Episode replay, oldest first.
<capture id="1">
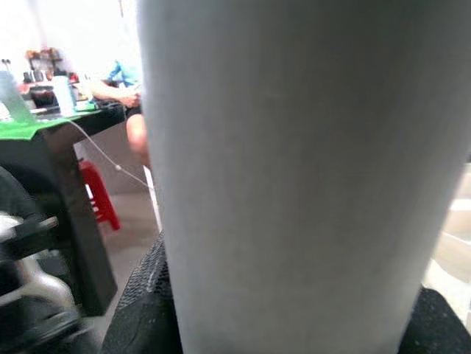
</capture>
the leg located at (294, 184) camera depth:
4.6 centimetres
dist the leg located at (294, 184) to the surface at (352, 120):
1.3 centimetres
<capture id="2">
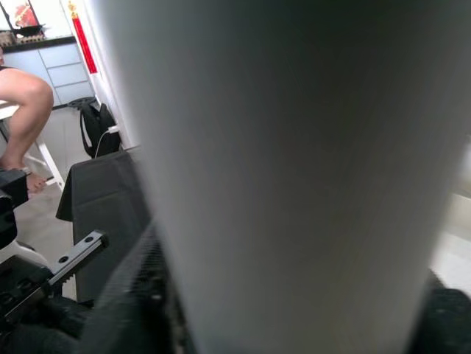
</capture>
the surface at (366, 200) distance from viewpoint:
5.0 centimetres
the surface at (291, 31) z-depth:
4.0 centimetres
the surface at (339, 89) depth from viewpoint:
4.3 centimetres
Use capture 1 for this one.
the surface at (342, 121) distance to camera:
4.2 centimetres
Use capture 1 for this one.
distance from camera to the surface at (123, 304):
6.1 centimetres
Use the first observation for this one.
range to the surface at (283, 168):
4.5 centimetres
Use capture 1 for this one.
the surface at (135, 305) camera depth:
6.0 centimetres
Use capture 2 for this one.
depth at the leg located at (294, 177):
4.9 centimetres
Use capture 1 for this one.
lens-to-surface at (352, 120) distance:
4.2 centimetres
